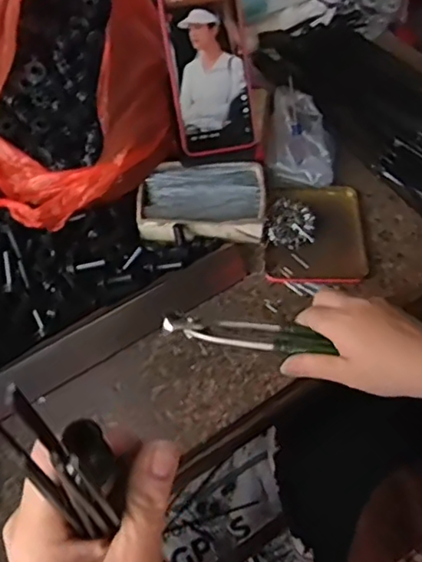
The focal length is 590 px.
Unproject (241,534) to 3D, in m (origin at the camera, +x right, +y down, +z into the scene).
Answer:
(0.061, 0.502, 1.206)

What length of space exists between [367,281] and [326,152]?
151mm

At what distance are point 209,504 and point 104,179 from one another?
2.961 feet

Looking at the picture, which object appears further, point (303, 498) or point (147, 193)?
point (303, 498)

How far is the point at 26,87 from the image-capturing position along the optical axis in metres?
0.56

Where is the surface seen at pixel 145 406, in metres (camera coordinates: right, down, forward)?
(-0.056, 0.108, 0.518)

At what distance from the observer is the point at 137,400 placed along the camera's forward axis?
52.1 centimetres

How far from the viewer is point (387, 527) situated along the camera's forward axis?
61.1 centimetres

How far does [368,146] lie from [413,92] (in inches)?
4.21

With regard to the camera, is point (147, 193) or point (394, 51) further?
point (394, 51)

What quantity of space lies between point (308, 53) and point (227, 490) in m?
0.91

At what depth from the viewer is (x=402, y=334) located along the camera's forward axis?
433 mm

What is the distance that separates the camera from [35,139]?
567mm

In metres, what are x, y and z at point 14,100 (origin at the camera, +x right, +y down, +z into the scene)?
(-0.190, -0.175, 0.563)

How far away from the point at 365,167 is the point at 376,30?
0.30 metres

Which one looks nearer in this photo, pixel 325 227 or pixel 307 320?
pixel 307 320

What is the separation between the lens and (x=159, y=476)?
0.862ft

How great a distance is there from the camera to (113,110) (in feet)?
1.78

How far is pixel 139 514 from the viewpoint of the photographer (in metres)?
0.26

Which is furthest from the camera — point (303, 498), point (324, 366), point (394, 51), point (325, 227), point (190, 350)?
point (303, 498)

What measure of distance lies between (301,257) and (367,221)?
0.289ft

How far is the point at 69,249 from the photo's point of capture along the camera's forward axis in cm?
58.1

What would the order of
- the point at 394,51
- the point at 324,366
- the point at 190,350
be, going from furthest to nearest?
the point at 394,51, the point at 190,350, the point at 324,366
